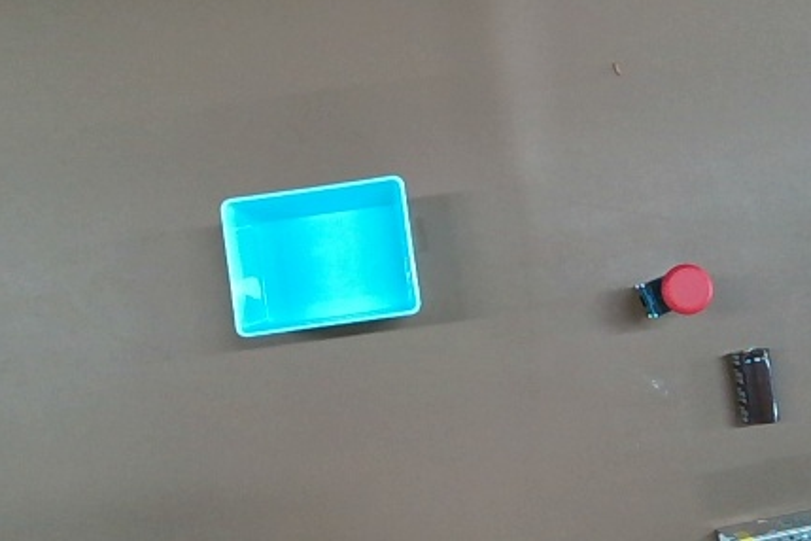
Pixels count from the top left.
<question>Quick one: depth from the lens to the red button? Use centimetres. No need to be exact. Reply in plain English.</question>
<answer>It's about 55cm away.</answer>
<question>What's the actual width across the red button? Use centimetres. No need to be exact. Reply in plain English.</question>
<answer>Best guess: 4cm.</answer>
